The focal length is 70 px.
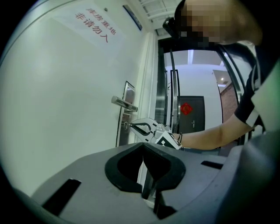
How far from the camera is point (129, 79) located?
309 millimetres

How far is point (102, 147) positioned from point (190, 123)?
11.230ft

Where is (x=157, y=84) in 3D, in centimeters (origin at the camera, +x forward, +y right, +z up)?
(66.6, 18.6, 28.5)

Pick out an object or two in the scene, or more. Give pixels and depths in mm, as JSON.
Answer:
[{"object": "key", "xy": [126, 126], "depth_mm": 296}]

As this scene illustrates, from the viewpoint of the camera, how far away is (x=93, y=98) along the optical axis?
0.175 m

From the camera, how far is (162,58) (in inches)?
28.55

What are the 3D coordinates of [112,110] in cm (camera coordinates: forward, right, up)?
(24.0, -10.5, 0.3)

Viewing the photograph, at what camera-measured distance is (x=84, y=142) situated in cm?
14.7

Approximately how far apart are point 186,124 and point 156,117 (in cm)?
289.8

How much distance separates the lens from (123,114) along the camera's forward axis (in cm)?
28.1

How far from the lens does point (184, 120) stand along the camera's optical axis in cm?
272.5

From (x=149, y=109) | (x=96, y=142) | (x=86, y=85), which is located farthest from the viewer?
(x=149, y=109)

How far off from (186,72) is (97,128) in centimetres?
453.1

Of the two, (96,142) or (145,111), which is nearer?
(96,142)

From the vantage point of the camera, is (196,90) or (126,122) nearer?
(126,122)

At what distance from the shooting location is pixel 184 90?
9.528ft

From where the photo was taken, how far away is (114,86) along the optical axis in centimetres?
23.9

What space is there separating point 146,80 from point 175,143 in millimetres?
378
